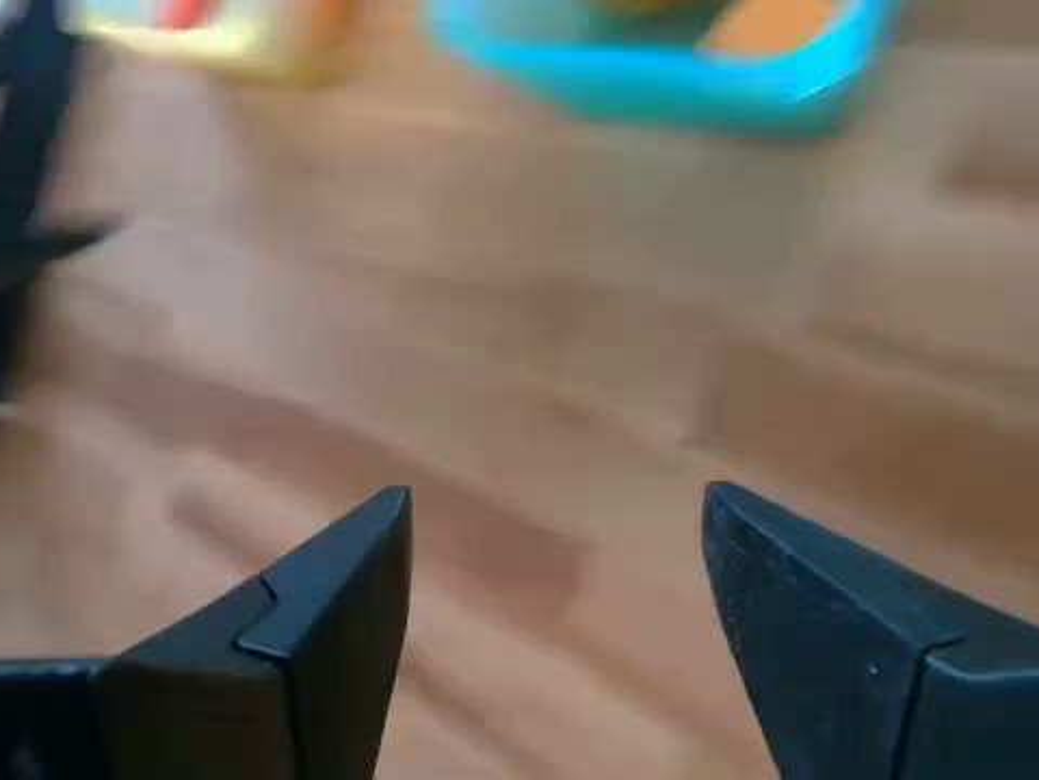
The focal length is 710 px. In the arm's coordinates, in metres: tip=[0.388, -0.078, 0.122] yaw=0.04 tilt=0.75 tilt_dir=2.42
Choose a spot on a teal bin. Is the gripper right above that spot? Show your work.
Teal bin: at (617, 66)
Going straight down, the gripper lands at: (770, 499)
Error right in the image ~ -0.018 m
Error up in the image ~ 0.115 m
Image right, in the arm's axes = (cos(yaw), sin(yaw)) = (cos(0.04), sin(0.04)) = (0.999, 0.040)
Image up, in the arm's axes = (-sin(yaw), cos(yaw)) = (-0.040, 0.999)
Move = error right * image right + error up * image up = -0.018 * (0.999, 0.040) + 0.115 * (-0.040, 0.999) = (-0.023, 0.114) m
New position = tip + move = (0.388, -0.078) + (-0.023, 0.114) = (0.365, 0.036) m
Length of the move = sqrt((-0.023)**2 + 0.114**2) = 0.116 m
Lined up (within 0.02 m)? 0.116 >= 0.02, so no
